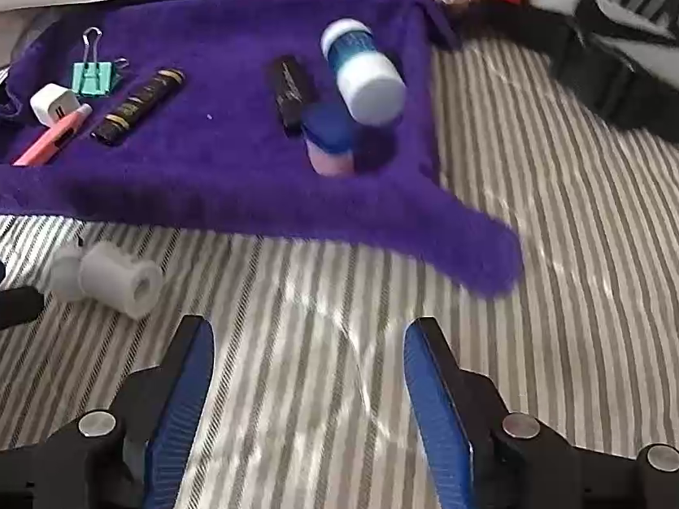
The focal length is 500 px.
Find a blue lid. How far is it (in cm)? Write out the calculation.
Position in the image: (328, 123)
Edge pixels: (302, 128), (354, 128)
Apparent size = 354 - 302 = 52 px
Physical size ≈ 2.6 cm
Depth = focal length * physical size / apparent size = 500 * 2.6 / 52 = 25.0 cm
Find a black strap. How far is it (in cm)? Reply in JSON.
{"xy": [616, 90], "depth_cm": 26.1}
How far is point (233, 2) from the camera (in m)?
0.37
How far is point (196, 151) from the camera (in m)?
0.30
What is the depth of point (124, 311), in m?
0.21
